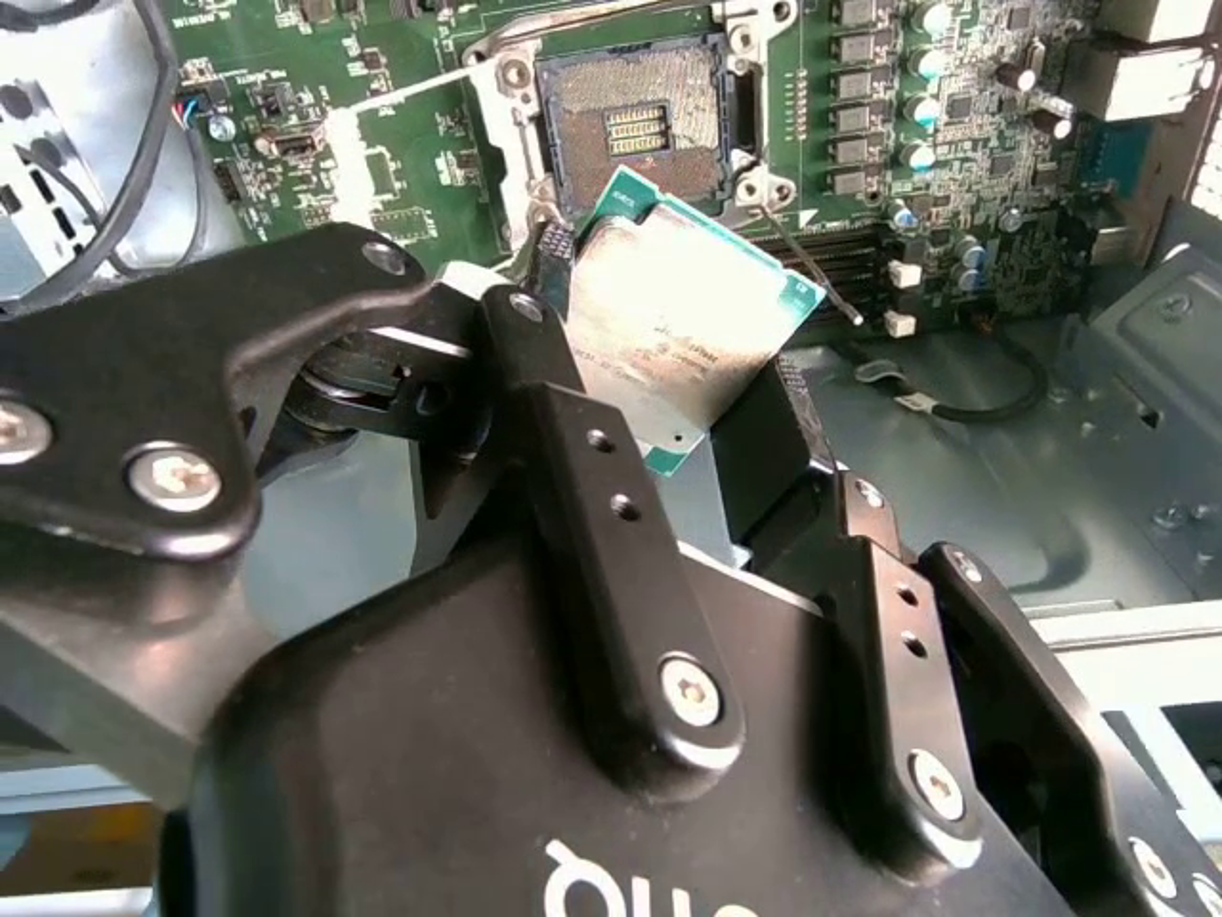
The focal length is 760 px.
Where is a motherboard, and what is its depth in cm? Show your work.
Pixel: (905, 134)
Endpoints: (214, 170), (1133, 170)
Span in pixels = 1133 − 214 = 919 px
Real span ≈ 30.9 cm
Depth = focal length × real span ÷ span in pixels = 760 × 30.9 ÷ 919 = 25.6 cm
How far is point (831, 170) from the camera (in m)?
0.260
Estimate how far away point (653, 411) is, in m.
0.161
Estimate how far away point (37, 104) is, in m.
0.255
